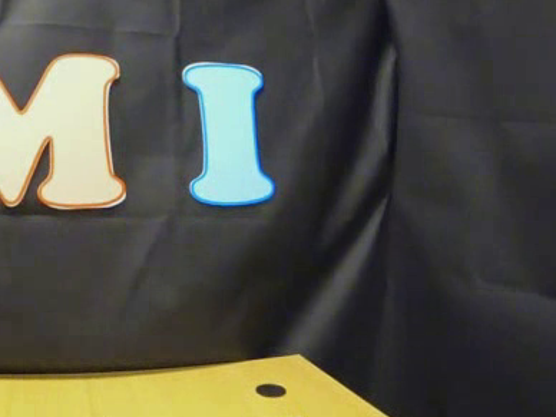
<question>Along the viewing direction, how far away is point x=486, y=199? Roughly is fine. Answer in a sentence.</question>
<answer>That's 88 centimetres.</answer>
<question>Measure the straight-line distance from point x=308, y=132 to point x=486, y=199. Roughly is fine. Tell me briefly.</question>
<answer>Roughly 40 centimetres.</answer>
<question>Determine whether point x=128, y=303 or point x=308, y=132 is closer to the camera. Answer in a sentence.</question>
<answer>Point x=128, y=303 is closest.</answer>
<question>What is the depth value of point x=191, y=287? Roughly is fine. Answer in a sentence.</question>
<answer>It's 76 centimetres away.</answer>
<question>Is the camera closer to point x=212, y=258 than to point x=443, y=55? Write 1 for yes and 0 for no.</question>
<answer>1</answer>
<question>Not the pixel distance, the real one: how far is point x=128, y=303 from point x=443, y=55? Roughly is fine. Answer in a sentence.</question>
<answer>I get 91 centimetres.</answer>
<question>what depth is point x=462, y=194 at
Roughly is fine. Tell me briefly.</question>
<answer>Roughly 92 centimetres.</answer>
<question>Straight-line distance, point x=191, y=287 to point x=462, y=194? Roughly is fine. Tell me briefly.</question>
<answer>Approximately 60 centimetres.</answer>
